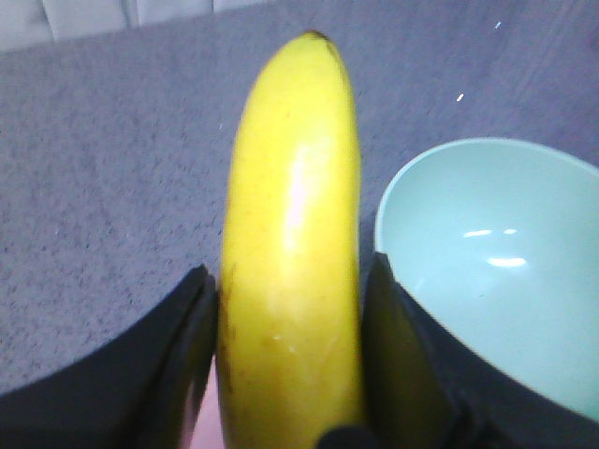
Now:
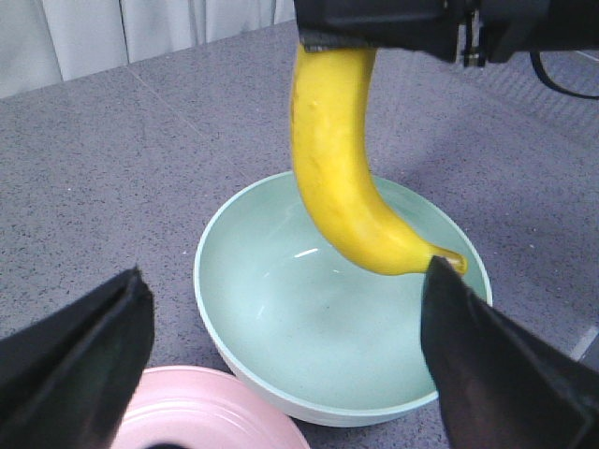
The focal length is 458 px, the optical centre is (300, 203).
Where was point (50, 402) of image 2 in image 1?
on the gripper
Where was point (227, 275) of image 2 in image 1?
[393, 244]
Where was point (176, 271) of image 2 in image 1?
hidden
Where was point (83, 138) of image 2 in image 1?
[232, 79]
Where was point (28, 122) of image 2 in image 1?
[180, 56]
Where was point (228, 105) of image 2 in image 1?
[375, 60]
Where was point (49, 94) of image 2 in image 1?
[199, 30]
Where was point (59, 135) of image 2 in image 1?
[209, 73]
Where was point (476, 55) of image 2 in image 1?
moved
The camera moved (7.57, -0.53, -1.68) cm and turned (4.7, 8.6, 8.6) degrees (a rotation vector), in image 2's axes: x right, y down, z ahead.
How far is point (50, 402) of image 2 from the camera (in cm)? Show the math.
Same point in image 1: it moves with the camera, so can't triangulate
Estimated depth ~ 6.7 cm
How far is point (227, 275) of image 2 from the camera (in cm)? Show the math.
Same point in image 1: (393, 244)
Lens distortion: small
Corrected for the turn = (393, 244) rotated by (-4.7, -8.6, -8.6) degrees = (332, 272)
Parallax in x = 332 - 227 = 105 px
Pixels from centre = 332 - 300 = 32 px
Depth = (focal length * move right - pixels from centre * move ahead) / parallax = (458 * 7.57 - 32 * (-1.68)) / 105 = (3467.06 - (-53.76)) / 105 = 3520.82 / 105 = 33.5 cm
